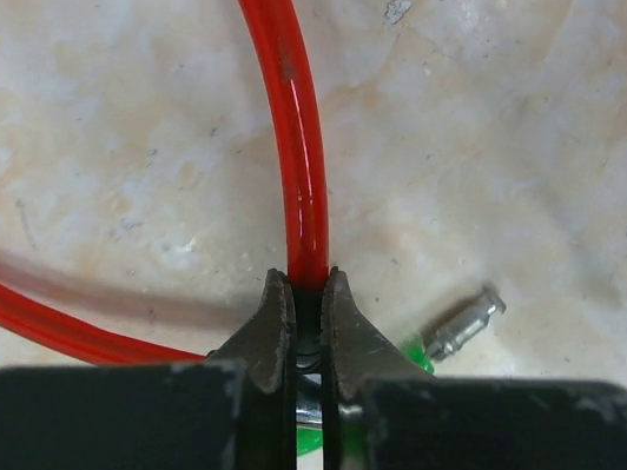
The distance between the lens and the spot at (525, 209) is 6.1 in.
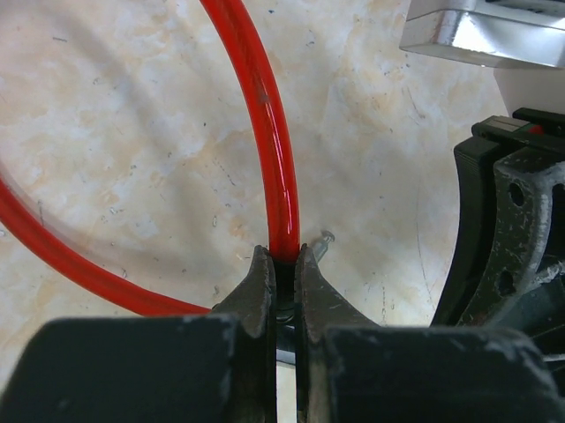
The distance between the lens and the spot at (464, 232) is 5.7 in.
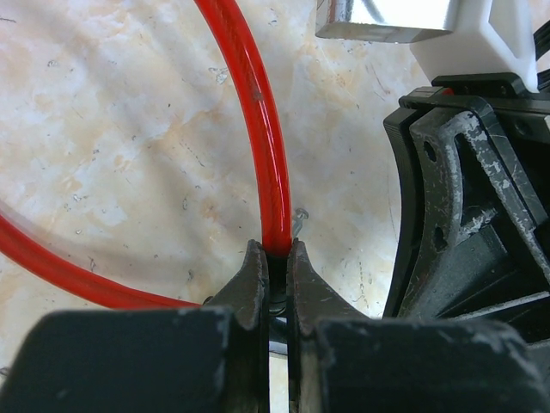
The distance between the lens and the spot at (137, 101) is 7.9 in.
